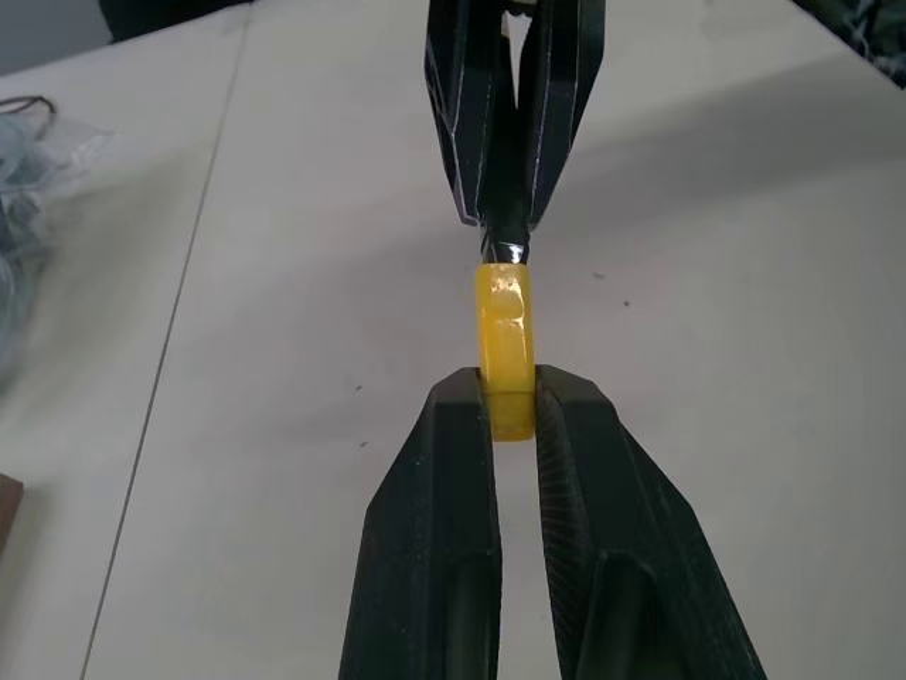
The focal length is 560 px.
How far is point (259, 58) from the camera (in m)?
0.46
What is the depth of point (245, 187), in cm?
34.7
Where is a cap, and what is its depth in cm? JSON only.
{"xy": [507, 337], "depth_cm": 10.3}
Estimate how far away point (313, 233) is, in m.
0.31
